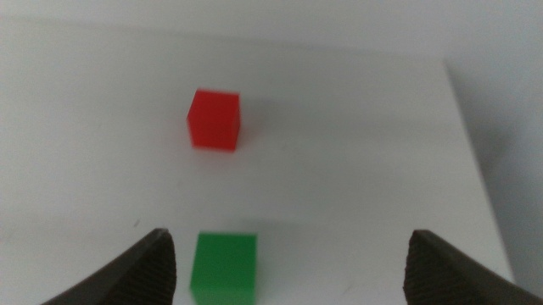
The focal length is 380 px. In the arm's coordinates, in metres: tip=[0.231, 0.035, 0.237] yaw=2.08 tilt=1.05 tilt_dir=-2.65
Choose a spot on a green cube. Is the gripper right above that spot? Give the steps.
Green cube: at (224, 267)
Spot straight below the gripper: below the image
Error right in the image: about -0.037 m
Error up in the image: about 0.071 m
Image right, in the arm's axes = (cos(yaw), sin(yaw)) = (cos(2.08), sin(2.08)) = (-0.487, 0.873)
Image up, in the arm's axes = (-sin(yaw), cos(yaw)) = (-0.873, -0.487)
Move = error right * image right + error up * image up = -0.037 * (-0.487, 0.873) + 0.071 * (-0.873, -0.487) = (-0.044, -0.067) m
Target = tip + move = (0.231, 0.035) + (-0.044, -0.067) = (0.187, -0.032) m
Length of the move = sqrt((-0.044)^2 + (-0.067)^2) = 0.080 m
Lined up (within 0.02 m)? 0.080 >= 0.02, so no
